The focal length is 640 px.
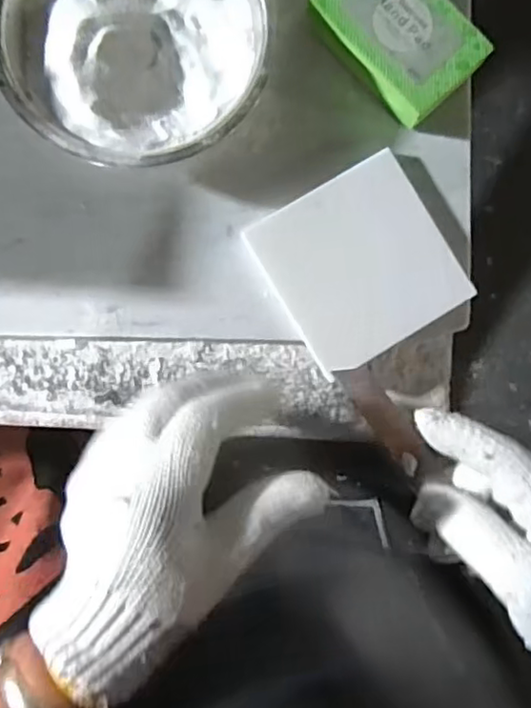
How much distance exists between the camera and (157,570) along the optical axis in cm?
28.5

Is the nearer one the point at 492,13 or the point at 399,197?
the point at 399,197

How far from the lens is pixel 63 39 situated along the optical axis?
32.7 cm

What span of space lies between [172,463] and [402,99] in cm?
22.9

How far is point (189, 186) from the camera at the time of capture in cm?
36.8

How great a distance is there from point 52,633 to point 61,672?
0.68 inches

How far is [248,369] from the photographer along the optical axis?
1.249 feet

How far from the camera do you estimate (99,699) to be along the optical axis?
0.296 meters

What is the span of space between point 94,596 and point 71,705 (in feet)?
0.149

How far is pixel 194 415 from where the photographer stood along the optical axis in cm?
29.5

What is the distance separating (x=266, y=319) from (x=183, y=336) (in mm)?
49

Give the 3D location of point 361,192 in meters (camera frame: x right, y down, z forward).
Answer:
(0.056, -0.094, 0.360)

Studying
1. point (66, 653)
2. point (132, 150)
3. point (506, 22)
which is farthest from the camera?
point (506, 22)

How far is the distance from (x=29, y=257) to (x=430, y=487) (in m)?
0.259

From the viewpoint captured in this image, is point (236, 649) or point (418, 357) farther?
point (236, 649)

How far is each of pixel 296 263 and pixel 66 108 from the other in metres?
0.150

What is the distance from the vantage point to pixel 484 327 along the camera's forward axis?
120.5 centimetres

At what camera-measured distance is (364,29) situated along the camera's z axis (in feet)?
1.101

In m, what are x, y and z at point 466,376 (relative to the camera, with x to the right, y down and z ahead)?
(0.381, 0.038, 1.209)

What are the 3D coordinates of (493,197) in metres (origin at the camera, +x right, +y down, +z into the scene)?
(0.446, -0.309, 1.207)

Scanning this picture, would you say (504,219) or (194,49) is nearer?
(194,49)

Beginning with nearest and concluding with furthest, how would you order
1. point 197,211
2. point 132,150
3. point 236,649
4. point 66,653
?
point 66,653, point 132,150, point 197,211, point 236,649

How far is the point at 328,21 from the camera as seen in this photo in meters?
0.335
